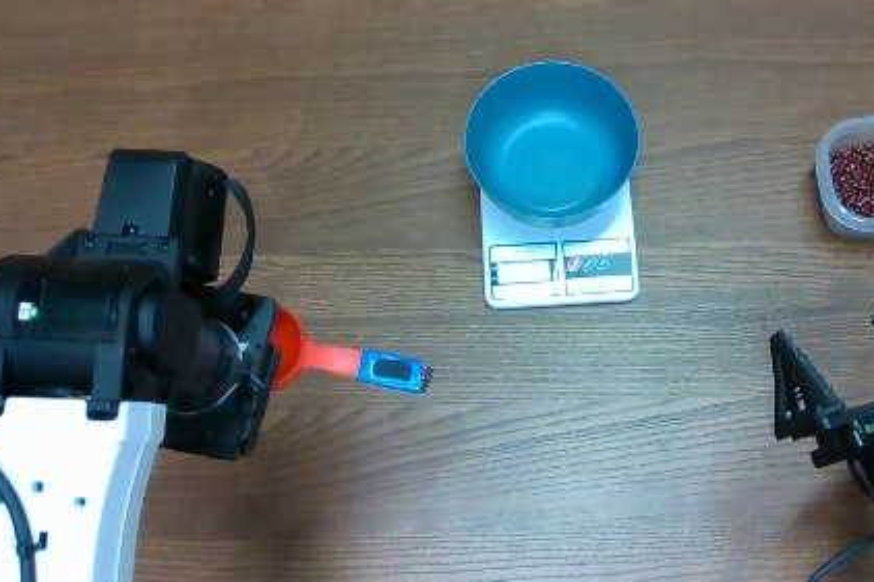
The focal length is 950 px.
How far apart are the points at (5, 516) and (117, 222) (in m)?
0.150
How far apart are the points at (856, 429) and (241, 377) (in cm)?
41.9
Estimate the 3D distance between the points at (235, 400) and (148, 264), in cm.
17.5
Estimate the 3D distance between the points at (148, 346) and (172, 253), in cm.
6.9
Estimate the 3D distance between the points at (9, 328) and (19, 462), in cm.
5.6
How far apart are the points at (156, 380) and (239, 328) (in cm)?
15.6
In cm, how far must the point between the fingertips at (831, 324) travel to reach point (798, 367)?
6.7
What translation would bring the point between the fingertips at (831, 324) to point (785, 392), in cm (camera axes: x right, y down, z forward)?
-4.2, 5.1, -2.1
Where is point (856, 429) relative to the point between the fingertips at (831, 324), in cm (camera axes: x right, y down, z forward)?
-0.7, 7.1, -7.7
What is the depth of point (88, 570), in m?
0.387
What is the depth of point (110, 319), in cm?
39.8
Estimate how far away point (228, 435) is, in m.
0.567
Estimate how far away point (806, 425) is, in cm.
68.0
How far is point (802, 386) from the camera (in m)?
0.690
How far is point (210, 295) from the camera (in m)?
0.588
